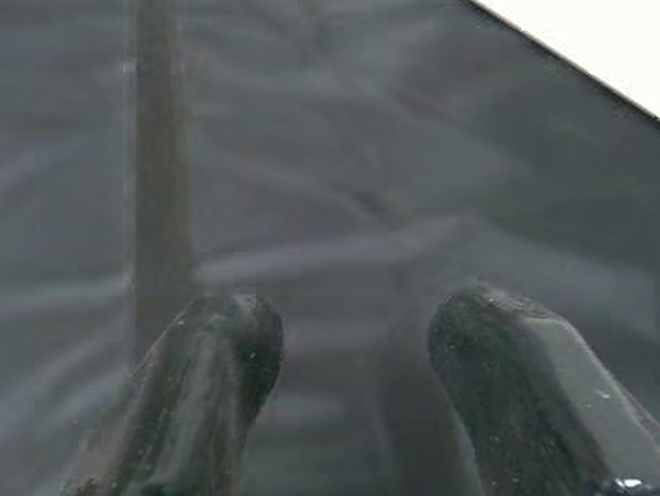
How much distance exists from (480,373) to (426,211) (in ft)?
0.319

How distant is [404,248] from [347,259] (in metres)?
0.017

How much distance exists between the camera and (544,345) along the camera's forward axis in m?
0.070

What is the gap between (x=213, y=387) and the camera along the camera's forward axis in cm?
6.6

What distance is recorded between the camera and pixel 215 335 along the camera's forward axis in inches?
2.92

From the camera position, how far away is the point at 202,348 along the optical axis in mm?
70

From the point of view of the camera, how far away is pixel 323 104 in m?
0.207

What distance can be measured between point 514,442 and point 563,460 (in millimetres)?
11

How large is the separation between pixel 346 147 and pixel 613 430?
14.6 cm

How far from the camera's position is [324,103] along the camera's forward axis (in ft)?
0.680

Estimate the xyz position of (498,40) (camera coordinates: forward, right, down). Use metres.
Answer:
(0.227, 0.067, -0.083)

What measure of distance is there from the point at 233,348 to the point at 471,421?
0.038m

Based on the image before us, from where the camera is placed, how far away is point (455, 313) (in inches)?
3.53

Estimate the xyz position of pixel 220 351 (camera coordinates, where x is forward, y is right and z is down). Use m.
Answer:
(0.072, -0.014, 0.014)

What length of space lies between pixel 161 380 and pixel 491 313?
47 millimetres

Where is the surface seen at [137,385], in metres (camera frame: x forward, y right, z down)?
(0.066, -0.024, 0.017)

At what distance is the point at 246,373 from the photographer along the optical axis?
7.9 centimetres

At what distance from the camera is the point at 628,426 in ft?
0.195
